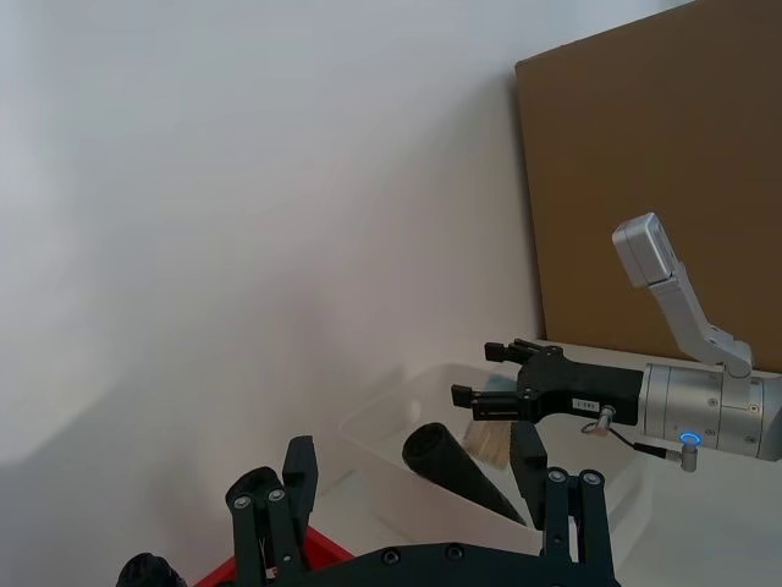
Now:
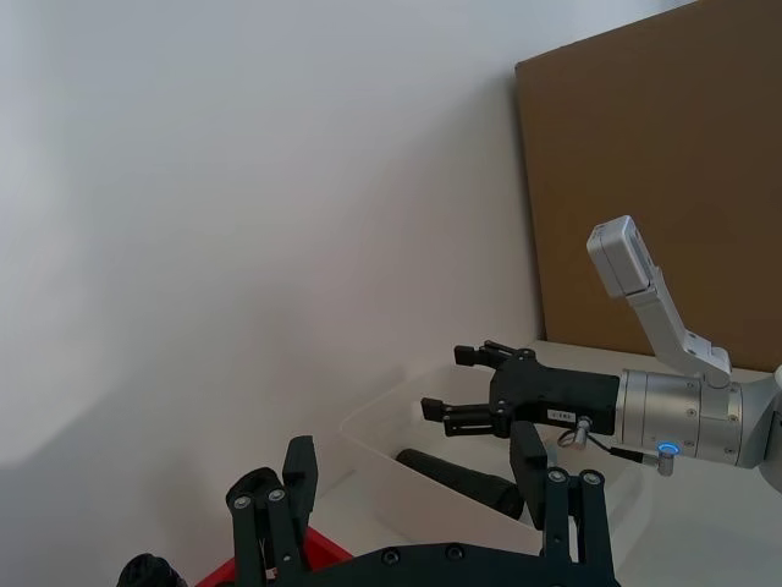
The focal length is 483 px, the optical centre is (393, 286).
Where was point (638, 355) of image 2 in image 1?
[643, 355]
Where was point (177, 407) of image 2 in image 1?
[177, 407]
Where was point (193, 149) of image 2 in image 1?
[192, 148]
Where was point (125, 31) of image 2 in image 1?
[124, 29]
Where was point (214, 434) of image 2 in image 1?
[213, 434]
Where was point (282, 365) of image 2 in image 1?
[282, 364]
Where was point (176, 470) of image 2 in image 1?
[175, 469]
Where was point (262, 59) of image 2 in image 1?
[261, 57]
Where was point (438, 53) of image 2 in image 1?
[437, 52]
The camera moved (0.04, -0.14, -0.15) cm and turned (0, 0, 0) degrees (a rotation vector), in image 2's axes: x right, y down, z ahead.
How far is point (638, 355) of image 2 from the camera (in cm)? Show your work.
In image 1: (643, 355)
Lens distortion: small
Corrected for the turn = (643, 355) rotated by (0, 0, 0) degrees = (643, 355)
Disparity in x = 643 - 638 = 5 px, too small to triangulate
Depth ≈ 82.4 cm
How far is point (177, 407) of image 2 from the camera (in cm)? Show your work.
In image 1: (177, 407)
Lens distortion: small
Corrected for the turn = (177, 407) rotated by (0, 0, 0) degrees = (177, 407)
Disparity in x = 177 - 177 = 0 px, too small to triangulate
Depth ≈ 49.6 cm
